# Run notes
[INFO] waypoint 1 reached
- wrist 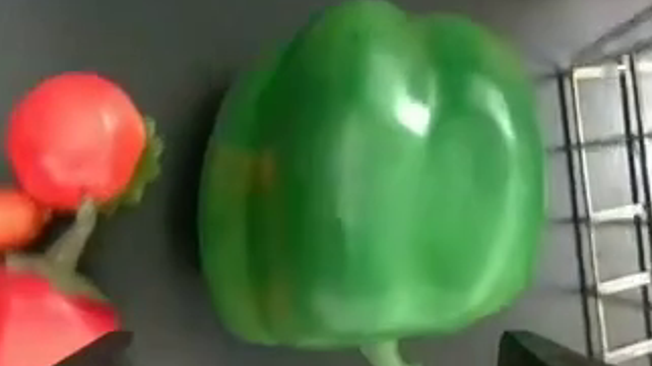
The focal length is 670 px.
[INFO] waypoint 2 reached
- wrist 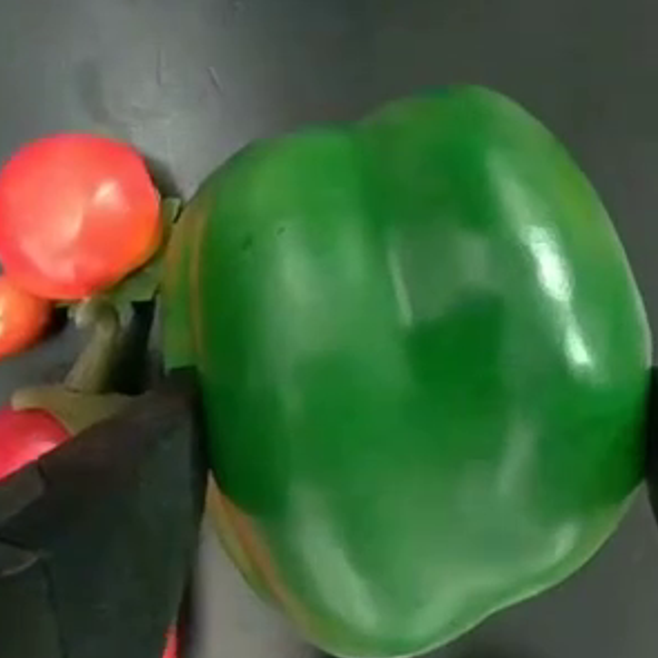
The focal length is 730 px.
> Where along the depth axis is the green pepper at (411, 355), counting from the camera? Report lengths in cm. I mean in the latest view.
9.3
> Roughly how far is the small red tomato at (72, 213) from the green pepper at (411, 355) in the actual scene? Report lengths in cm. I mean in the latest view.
7.0
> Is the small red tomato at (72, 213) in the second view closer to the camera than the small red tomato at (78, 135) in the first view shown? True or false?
true
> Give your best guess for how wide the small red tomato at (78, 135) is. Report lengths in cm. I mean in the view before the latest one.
3.2
